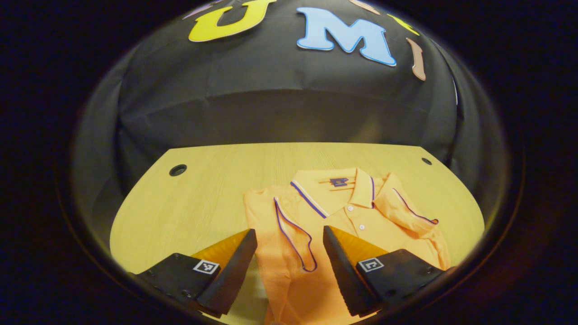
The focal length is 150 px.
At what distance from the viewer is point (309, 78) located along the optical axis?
350 millimetres

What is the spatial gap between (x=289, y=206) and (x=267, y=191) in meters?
0.05

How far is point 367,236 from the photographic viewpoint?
172 mm

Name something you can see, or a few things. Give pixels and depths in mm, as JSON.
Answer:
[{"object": "orange polo shirt", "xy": [376, 221], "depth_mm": 195}, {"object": "wooden table", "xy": [190, 203], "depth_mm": 219}]

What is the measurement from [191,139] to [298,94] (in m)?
0.41

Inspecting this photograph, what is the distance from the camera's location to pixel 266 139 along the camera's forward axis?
0.46 metres

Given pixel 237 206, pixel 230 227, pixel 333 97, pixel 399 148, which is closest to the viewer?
pixel 230 227

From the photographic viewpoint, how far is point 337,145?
1.480 feet

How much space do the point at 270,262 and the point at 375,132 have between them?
56.1 cm

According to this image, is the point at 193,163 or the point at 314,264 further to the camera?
the point at 193,163

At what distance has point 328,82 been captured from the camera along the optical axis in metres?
0.36

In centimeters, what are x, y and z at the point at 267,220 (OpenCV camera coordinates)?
(-3.3, 9.0, 19.7)

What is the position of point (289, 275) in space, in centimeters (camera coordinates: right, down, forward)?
(0.0, 15.0, 12.7)

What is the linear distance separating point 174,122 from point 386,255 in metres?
0.65

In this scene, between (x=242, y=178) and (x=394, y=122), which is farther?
(x=394, y=122)

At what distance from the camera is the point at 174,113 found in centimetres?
37.1

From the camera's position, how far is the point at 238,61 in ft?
1.01

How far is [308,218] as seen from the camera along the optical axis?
0.21 meters
